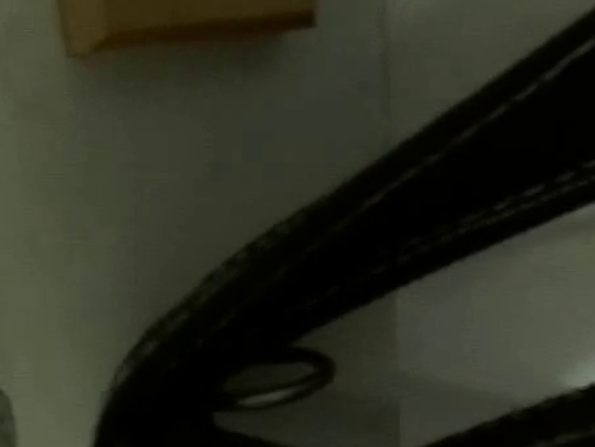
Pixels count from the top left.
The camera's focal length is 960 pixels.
**Question:** I want to know how far the surface at (404, 322) is from the camera. In cm, please. Just the number.
**Answer:** 23.7

**Question:** I want to know how far the surface at (392, 416) is from the camera. In cm, please. Just the number.
**Answer:** 22.6

**Question:** I want to know how far the surface at (86, 352) is from the camera. In cm, please. Just the number.
**Answer:** 17.8

**Question:** I want to know how far the surface at (38, 233) is from the camera. In cm, please. Just the number.
**Answer:** 17.0

**Question:** I want to know how far the surface at (307, 252) is from the camera. In cm, please. Just the number.
**Answer:** 16.5

**Question:** I want to know how far the surface at (115, 339) is from the camera. In cm, please. Just the number.
**Answer:** 18.0

